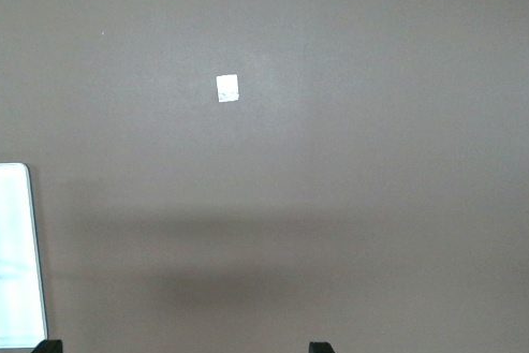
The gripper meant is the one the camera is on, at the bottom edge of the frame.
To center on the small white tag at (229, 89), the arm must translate right.
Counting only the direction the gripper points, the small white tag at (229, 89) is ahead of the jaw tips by 35.0 cm.
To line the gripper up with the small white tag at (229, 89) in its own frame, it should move 2.8 cm to the right and 15.7 cm up.
